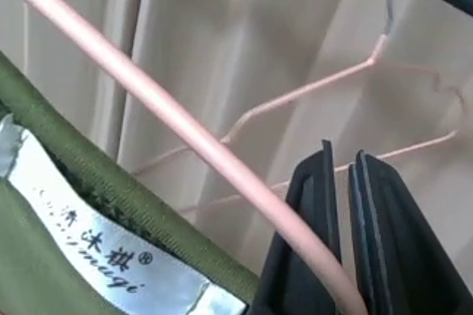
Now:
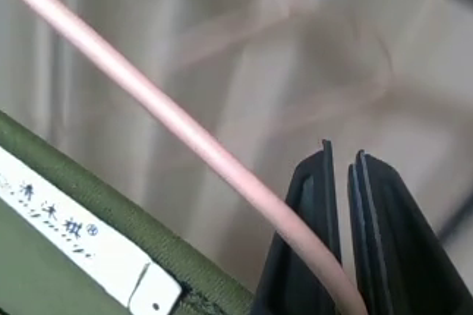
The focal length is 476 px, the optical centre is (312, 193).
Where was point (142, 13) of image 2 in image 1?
[210, 54]
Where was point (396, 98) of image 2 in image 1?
[463, 147]
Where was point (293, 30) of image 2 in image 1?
[363, 76]
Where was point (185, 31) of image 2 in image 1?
[251, 72]
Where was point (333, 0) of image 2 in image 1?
[403, 48]
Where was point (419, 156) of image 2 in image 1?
out of view
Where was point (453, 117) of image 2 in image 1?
out of view
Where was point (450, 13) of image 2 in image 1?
out of view
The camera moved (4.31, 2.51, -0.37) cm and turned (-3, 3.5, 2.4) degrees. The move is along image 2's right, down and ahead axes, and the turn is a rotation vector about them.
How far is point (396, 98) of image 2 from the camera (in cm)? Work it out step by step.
Same point in image 1: (463, 147)
Lens distortion: small
Without the rotation = (463, 147) rotated by (3, -3.5, -2.4) degrees = (430, 117)
Disparity in x = 430 - 396 = 34 px
Pixels from centre = 430 - 312 = 118 px
Depth = (focal length * move right - pixels from centre * move ahead) / disparity = (476 * 4.31 - 118 * (-0.37)) / 34 = (2051.56 - (-43.66)) / 34 = 2095.22 / 34 = 61.6 cm
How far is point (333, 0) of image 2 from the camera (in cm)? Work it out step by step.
Same point in image 1: (403, 48)
Lens distortion: small
Without the rotation = (403, 48) rotated by (3, -3.5, -2.4) degrees = (368, 19)
Disparity in x = 368 - 333 = 35 px
Pixels from centre = 368 - 312 = 56 px
Depth = (focal length * move right - pixels from centre * move ahead) / disparity = (476 * 4.31 - 56 * (-0.37)) / 35 = (2051.56 - (-20.72)) / 35 = 2072.28 / 35 = 59.2 cm
